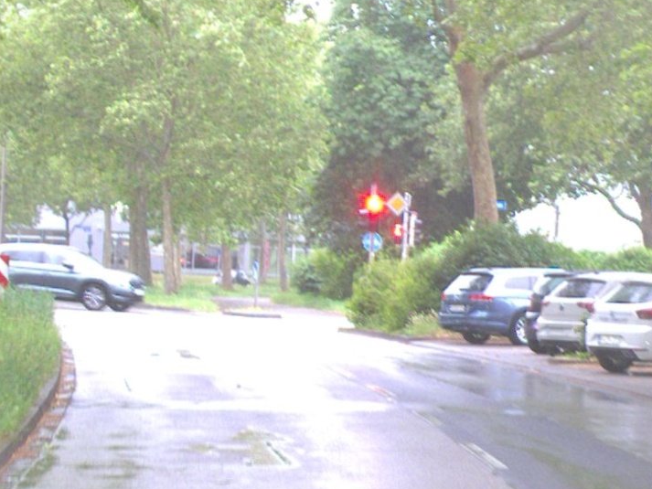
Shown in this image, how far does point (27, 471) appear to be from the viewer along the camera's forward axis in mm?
20744

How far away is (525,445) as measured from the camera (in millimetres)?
23648

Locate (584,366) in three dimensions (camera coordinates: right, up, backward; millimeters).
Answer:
(4157, -1946, -50291)

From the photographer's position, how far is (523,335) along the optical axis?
5009cm

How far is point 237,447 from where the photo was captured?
76.3ft

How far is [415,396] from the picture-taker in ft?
97.9

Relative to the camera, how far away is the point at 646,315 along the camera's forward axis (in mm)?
44658

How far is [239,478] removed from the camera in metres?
20.6

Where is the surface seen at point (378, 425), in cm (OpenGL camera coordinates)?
(43, -148, -2578)

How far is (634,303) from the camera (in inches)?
1774

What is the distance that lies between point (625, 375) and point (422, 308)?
18.4 meters

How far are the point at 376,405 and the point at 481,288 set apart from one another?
31214mm

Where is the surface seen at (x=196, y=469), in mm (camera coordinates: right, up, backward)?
(-878, -1512, -21200)

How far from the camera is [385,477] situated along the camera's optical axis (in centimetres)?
2066
